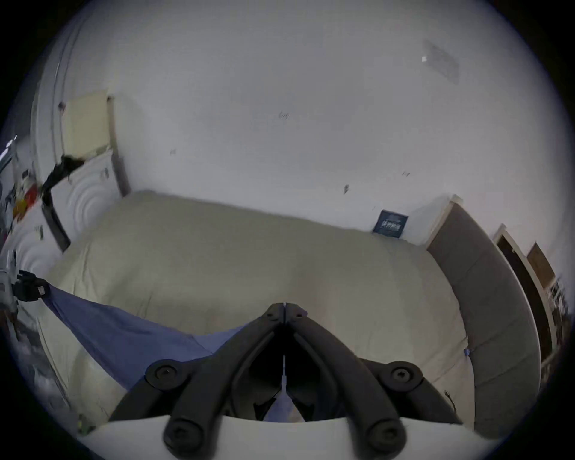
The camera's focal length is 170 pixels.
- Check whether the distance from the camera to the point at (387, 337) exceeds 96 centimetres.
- Nope
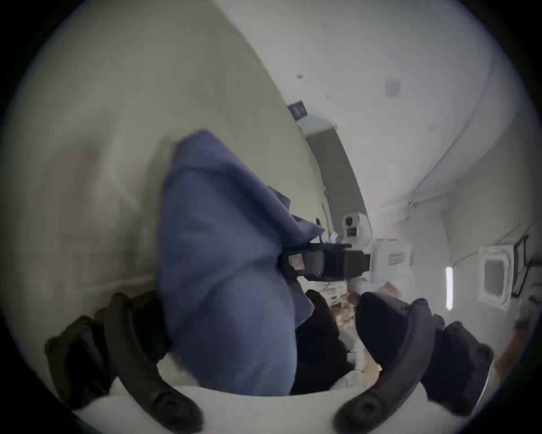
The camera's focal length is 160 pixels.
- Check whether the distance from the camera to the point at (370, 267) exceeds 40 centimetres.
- Nope
